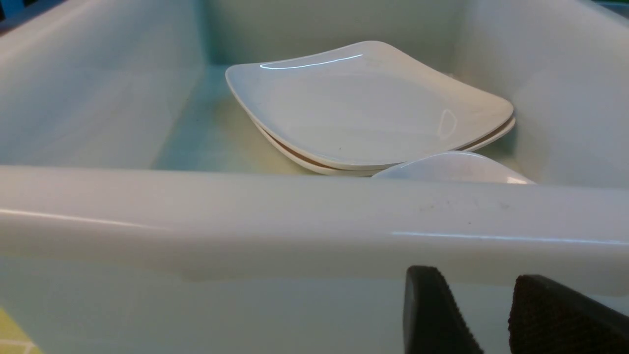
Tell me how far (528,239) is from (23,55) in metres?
0.253

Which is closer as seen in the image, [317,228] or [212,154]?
[317,228]

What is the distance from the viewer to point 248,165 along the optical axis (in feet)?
1.324

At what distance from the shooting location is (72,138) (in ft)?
0.899

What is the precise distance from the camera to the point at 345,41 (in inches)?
22.45

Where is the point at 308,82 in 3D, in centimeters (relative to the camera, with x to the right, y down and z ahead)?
(-0.8, -11.1, 48.9)

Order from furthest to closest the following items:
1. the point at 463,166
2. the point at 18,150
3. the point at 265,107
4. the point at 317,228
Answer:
the point at 265,107, the point at 463,166, the point at 18,150, the point at 317,228

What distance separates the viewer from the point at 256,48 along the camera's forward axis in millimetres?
573

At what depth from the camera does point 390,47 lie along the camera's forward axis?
54.5cm

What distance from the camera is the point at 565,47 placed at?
35.0cm

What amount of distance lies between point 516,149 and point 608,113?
0.397ft

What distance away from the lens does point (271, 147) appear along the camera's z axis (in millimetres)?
426

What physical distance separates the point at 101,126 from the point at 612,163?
34.6cm

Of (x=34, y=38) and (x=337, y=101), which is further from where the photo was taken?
(x=337, y=101)

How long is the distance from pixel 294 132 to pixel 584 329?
33.6 cm

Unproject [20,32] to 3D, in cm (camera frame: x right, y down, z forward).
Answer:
(-16.8, -8.5, 25.2)

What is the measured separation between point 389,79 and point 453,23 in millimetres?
136

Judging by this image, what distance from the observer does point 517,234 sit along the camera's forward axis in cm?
12.7

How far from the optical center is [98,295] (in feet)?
0.524

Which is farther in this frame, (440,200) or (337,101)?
(337,101)

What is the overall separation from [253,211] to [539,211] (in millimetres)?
86

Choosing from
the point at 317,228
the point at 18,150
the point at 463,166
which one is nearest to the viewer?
the point at 317,228

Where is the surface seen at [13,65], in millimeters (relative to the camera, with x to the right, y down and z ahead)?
(-154, -59, 225)
